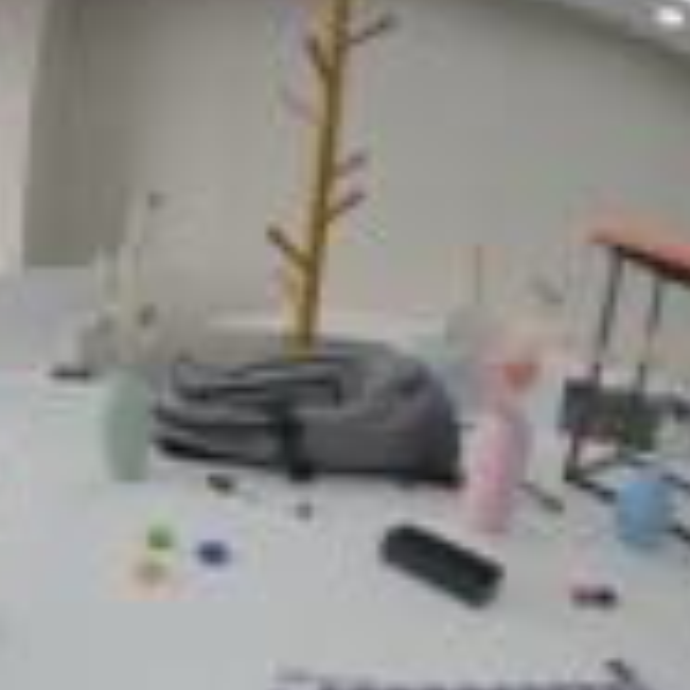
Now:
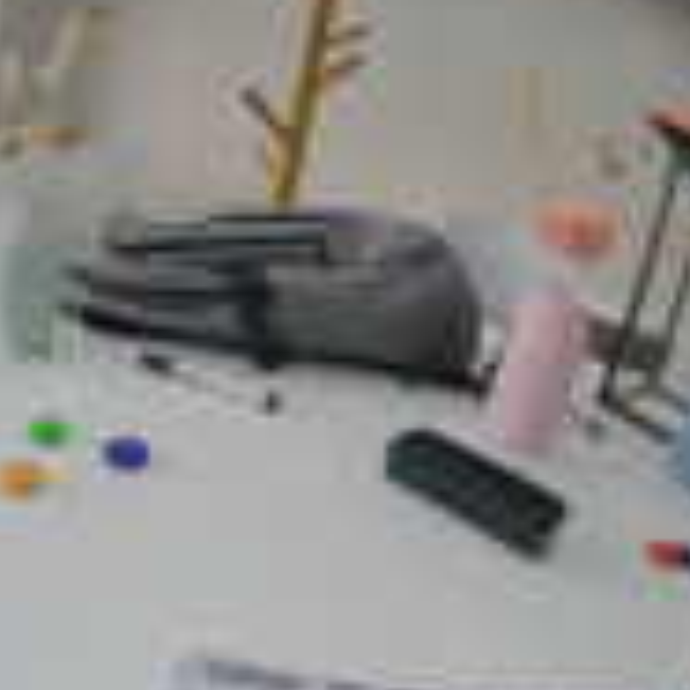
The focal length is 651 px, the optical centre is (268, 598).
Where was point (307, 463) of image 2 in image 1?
[331, 553]
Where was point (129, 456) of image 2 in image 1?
[215, 554]
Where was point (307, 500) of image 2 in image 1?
[331, 578]
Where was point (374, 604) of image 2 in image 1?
[370, 638]
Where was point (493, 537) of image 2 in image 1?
[452, 595]
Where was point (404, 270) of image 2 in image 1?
[397, 399]
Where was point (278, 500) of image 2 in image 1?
[312, 579]
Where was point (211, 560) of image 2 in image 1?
[274, 617]
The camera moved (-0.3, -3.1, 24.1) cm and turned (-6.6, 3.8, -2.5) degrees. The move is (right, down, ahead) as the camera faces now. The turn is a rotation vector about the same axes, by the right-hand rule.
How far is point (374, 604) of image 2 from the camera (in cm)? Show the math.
Same point in image 1: (370, 638)
Lens distortion: small
Corrected for the turn = (370, 638) rotated by (6.6, -3.8, 2.5) degrees = (326, 566)
Shift in x = 326 − 374 = -48 px
Pixels from centre = 326 − 268 = 58 px
Depth = (focal length × move right − pixels from centre × move ahead) / shift = (651 × (-0.3) − 58 × 24.1) / (-48) = (-195.3 − 1397.8) / (-48) = -1593.1 / (-48) = 33.2 cm
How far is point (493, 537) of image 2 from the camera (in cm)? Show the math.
Same point in image 1: (452, 595)
Lens distortion: too large to triangulate
Estimated depth ≈ 41.6 cm
